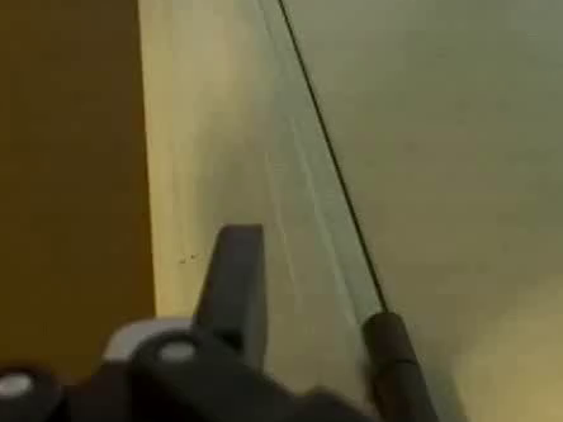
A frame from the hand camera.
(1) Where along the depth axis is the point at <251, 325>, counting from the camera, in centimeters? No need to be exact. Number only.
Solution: 14
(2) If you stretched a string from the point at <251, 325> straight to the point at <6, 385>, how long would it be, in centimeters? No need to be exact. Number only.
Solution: 4
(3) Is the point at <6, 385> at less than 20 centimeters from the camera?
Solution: yep
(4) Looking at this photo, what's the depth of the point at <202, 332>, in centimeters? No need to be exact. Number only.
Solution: 12
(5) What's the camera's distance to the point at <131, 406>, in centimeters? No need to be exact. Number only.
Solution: 12
